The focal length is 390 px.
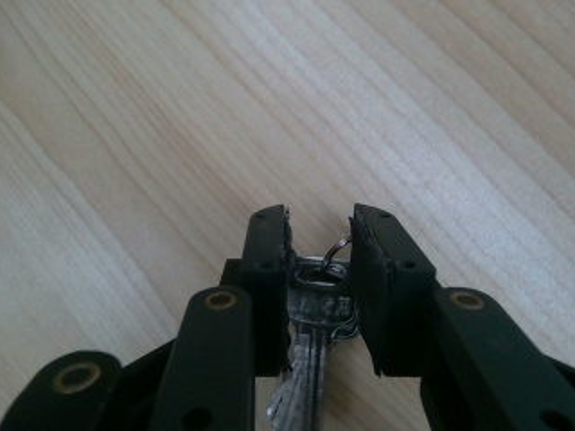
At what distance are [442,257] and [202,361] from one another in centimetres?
8.8

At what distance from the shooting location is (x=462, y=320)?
0.064 meters

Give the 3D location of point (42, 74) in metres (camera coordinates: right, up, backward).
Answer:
(-0.089, 0.051, -0.141)

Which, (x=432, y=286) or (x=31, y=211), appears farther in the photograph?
(x=31, y=211)

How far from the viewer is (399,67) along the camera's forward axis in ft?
0.409

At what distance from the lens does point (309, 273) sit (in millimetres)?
98

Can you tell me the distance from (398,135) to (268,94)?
44 millimetres

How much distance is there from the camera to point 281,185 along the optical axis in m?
0.127

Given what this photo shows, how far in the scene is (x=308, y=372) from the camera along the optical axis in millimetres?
94

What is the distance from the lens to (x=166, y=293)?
130 millimetres

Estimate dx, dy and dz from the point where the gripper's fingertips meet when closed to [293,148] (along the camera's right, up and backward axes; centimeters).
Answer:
(-0.7, 2.8, -1.5)

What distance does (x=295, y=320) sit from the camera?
0.309ft

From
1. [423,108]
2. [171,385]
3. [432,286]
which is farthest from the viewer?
[423,108]

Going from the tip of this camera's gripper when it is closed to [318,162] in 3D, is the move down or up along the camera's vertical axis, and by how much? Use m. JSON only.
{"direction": "up", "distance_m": 0.024}

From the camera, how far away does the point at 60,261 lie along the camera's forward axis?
0.135 meters

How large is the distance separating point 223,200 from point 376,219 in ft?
0.189

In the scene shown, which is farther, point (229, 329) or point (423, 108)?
point (423, 108)

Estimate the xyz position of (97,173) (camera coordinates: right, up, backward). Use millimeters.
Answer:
(-66, 15, -136)

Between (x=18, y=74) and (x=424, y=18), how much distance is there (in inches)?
5.67

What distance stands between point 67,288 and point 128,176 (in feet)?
0.145

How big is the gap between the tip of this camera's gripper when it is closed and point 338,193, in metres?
0.020

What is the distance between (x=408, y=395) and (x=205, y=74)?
123 millimetres

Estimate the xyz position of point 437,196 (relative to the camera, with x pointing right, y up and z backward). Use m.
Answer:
(0.046, 0.006, -0.121)

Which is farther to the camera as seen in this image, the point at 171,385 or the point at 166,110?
the point at 166,110

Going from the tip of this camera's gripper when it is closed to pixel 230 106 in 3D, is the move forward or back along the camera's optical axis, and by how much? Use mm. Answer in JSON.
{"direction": "forward", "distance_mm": 19}

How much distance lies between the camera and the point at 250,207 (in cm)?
12.8

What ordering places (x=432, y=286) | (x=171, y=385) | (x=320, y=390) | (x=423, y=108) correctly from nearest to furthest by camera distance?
(x=171, y=385)
(x=432, y=286)
(x=320, y=390)
(x=423, y=108)
